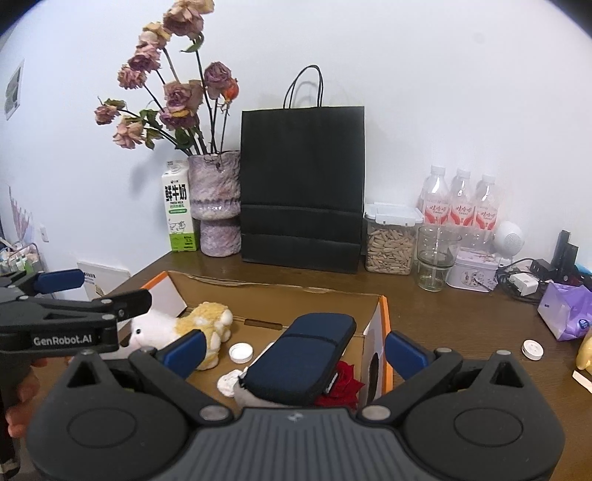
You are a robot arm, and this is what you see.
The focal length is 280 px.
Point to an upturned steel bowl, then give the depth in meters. upturned steel bowl not visible
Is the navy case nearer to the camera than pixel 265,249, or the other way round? the navy case
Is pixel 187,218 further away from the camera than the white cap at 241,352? yes
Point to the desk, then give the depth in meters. 463,315, 0.405 m
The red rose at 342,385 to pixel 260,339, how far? 0.168 m
